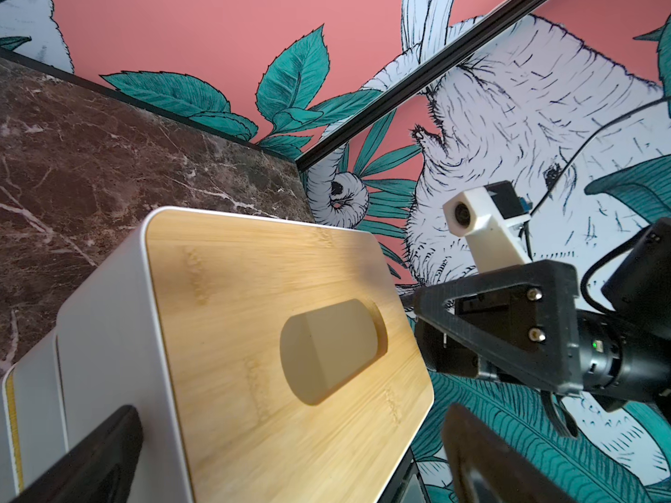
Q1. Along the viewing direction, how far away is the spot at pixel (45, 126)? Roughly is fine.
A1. 13 inches.

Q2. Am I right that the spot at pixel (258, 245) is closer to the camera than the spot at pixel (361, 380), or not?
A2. Yes.

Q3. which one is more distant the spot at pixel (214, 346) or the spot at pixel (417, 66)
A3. The spot at pixel (417, 66).

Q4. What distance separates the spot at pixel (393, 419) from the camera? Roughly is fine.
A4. 7 inches.

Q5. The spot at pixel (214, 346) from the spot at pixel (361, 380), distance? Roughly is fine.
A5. 4 inches.

